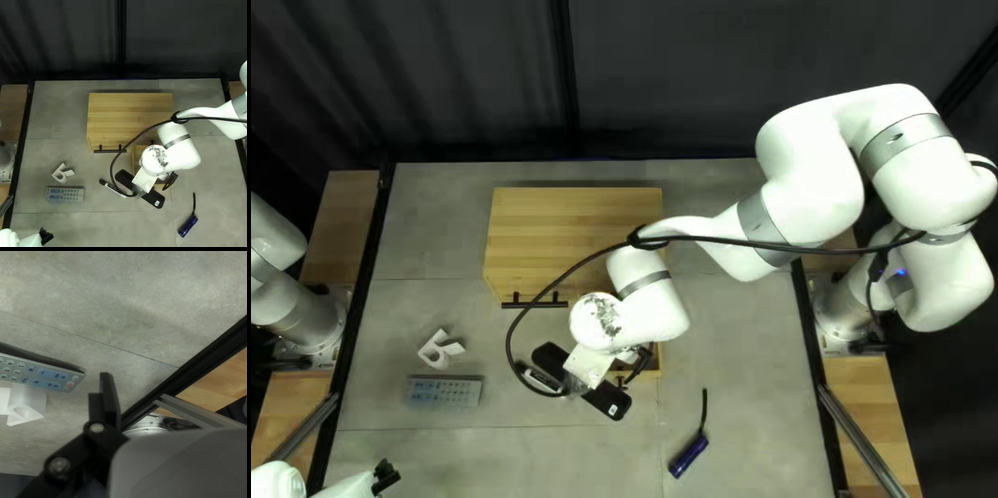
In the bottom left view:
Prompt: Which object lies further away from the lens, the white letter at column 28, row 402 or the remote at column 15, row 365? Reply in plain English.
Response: Probably the white letter.

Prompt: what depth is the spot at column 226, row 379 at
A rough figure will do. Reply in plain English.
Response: The camera is 38 centimeters from the spot at column 226, row 379.

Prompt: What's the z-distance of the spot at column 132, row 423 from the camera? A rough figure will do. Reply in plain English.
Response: I'd estimate 48 centimeters.

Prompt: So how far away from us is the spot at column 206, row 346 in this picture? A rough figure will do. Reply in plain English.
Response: Around 31 centimeters.

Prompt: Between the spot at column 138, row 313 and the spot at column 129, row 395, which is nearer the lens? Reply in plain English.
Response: Looks like the spot at column 138, row 313.

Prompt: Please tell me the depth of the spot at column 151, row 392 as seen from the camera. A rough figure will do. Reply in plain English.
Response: About 39 centimeters from the camera.

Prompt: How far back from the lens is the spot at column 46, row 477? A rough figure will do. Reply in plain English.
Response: 9 centimeters from the camera.

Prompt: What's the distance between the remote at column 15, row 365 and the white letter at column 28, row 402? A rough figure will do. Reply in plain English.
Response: Estimated: 7 centimeters.

